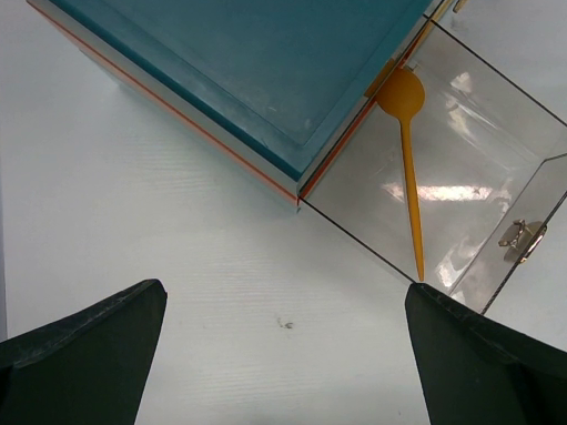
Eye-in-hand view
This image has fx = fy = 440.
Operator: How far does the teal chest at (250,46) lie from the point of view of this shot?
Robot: Depth: 21.5 cm.
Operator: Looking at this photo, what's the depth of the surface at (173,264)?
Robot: Looks like 44.2 cm.
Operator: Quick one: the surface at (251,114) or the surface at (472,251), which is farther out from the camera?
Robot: The surface at (472,251) is the more distant one.
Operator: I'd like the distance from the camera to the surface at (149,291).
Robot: Maybe 13.6 cm.
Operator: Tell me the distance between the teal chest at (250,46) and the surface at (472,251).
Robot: Best guess: 32.6 cm.
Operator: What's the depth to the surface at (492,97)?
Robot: Maybe 34.0 cm.
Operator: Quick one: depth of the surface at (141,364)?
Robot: I'd estimate 12.9 cm.
